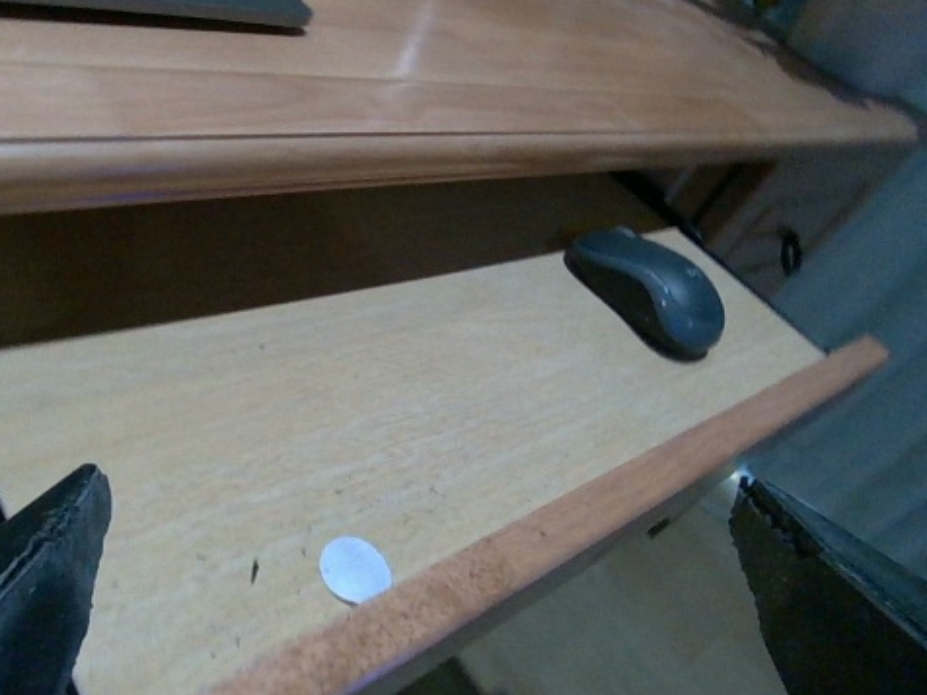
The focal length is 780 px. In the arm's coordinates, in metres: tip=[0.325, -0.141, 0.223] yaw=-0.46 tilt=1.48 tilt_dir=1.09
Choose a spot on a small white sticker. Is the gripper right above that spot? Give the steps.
Small white sticker: at (353, 569)
Spot straight below the gripper: below the image
Gap right in the image ≈ 0.034 m
Gap up in the image ≈ 0.088 m
Image right, in the arm's axes = (cos(yaw), sin(yaw)) = (cos(-0.46), sin(-0.46)) = (0.896, -0.444)
Image up, in the arm's axes = (-sin(yaw), cos(yaw)) = (0.444, 0.896)
Move = gap right · image right + gap up · image up = 0.034 · (0.896, -0.444) + 0.088 · (0.444, 0.896) = (0.070, 0.064) m
Target = tip + move = (0.325, -0.141) + (0.070, 0.064) = (0.395, -0.077) m
Distance to move = √(0.070² + 0.064²) = 0.095 m
Lined up (within 0.02 m)? 0.095 ≥ 0.02, so no
